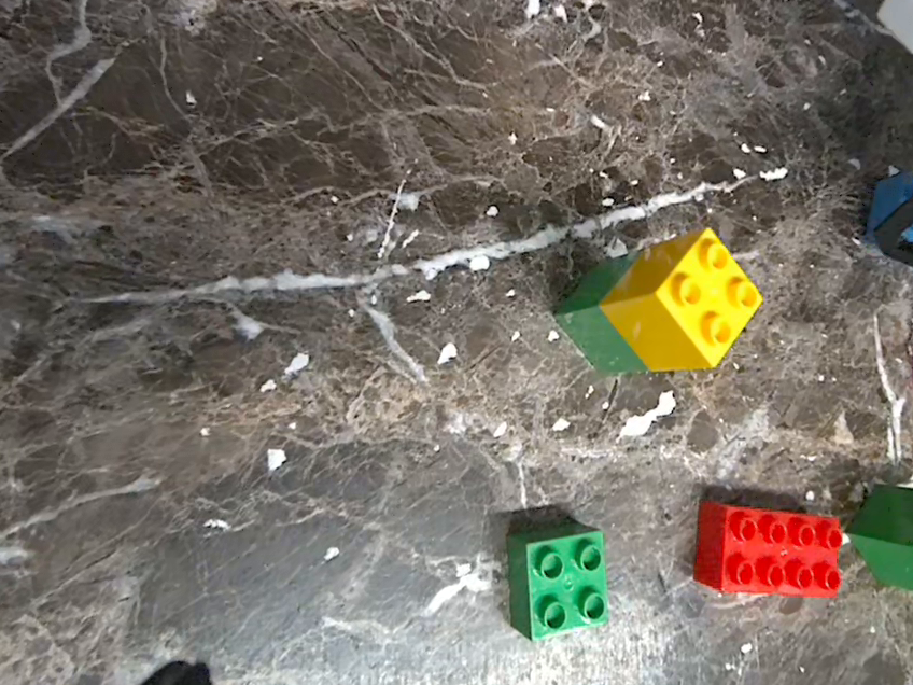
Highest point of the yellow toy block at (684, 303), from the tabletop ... 3.2 inches.
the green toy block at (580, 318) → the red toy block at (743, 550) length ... 4.5 inches.
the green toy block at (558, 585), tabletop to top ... 0.9 inches.
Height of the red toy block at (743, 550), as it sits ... 1.0 inches.
